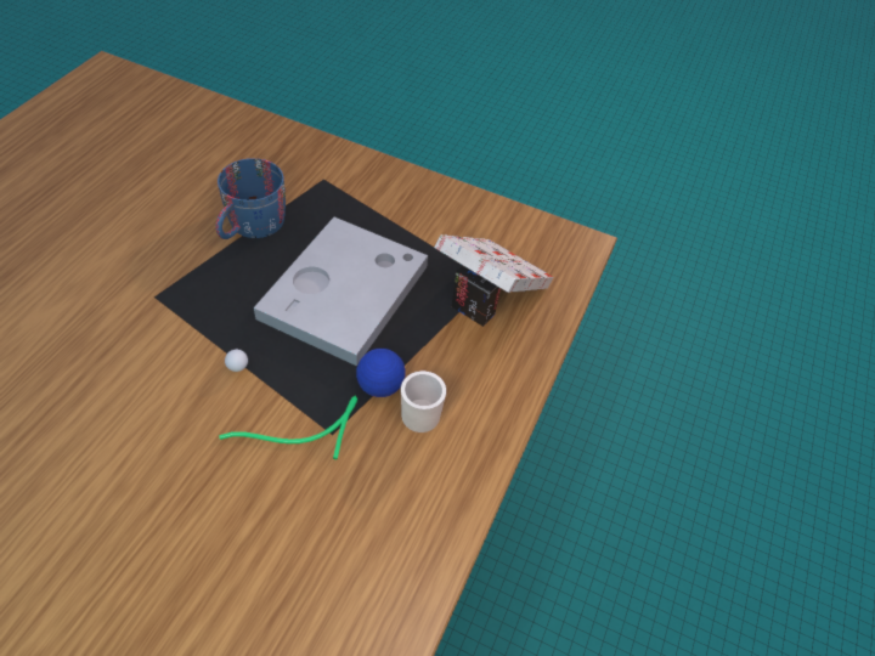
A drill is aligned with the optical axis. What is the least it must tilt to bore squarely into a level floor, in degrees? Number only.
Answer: 38
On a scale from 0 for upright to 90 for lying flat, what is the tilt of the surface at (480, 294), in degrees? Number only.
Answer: 1
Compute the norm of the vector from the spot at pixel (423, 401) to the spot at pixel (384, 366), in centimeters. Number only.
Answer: 8.0
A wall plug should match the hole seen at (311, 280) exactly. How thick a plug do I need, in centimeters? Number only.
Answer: 5.4
